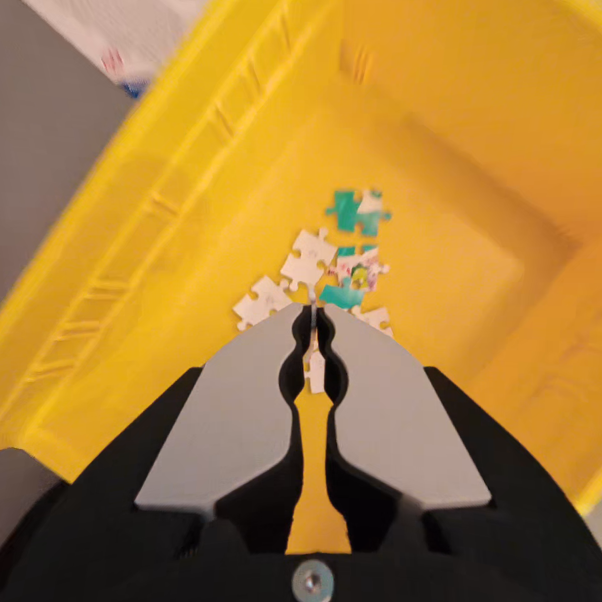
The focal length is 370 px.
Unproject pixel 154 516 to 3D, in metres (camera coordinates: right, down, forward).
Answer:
(-0.025, 0.037, 0.061)

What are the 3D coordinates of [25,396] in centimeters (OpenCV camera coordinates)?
(-12.6, 4.5, 17.3)

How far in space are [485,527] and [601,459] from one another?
0.356 feet

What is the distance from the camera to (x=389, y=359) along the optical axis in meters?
0.097

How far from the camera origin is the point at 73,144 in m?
0.246

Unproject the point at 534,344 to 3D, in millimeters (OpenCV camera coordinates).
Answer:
(132, 26, 197)

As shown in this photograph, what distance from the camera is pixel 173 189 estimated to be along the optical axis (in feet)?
0.564

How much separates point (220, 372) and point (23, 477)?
0.250 metres

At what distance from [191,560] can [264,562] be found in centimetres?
1.1

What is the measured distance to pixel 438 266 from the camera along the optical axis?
0.224 m

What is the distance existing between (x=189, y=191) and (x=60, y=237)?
0.063m

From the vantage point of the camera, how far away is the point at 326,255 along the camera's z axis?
22.7 cm

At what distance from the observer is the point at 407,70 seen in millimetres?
202

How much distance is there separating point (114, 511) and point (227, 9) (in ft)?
0.513

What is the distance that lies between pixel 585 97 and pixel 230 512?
0.636 ft

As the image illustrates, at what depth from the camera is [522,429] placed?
16.5cm

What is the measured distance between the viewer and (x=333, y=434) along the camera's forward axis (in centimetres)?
7.5

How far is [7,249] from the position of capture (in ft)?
0.818
